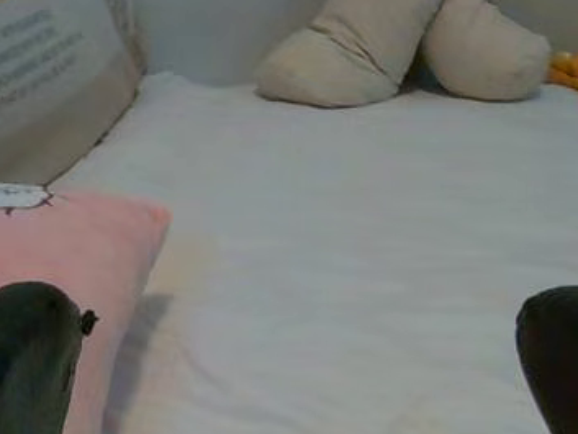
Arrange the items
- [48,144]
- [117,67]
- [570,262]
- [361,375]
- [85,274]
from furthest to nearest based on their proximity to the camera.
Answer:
1. [117,67]
2. [48,144]
3. [570,262]
4. [361,375]
5. [85,274]

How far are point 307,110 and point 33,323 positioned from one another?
3.243ft

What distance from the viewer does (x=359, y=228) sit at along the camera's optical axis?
675 mm

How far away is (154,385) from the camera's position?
434 millimetres

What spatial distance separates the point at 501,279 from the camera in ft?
1.910

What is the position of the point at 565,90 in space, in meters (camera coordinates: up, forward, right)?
(0.213, 1.187, 0.470)

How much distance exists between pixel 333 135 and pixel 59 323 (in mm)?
860

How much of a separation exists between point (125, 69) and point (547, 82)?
750 millimetres

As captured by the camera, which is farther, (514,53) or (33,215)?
(514,53)

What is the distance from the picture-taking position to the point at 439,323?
0.515 m

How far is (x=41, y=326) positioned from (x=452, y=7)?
1117 millimetres

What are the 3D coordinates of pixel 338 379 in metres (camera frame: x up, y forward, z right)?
(-0.108, 0.441, 0.032)

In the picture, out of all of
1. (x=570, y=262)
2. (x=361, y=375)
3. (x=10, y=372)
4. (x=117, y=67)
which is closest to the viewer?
(x=10, y=372)

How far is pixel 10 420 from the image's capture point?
0.233 ft

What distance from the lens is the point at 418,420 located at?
405 millimetres

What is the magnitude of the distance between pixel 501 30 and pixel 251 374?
849 mm

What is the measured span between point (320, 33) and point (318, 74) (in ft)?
0.277

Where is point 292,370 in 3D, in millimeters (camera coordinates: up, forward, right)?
(-105, 450, 1)

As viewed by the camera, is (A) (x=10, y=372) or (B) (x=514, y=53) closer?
(A) (x=10, y=372)

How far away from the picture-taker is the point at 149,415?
1.336ft

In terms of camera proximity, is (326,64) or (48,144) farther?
(326,64)

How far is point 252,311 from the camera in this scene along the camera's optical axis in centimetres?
52.3

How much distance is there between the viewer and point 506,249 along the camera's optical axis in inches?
25.07
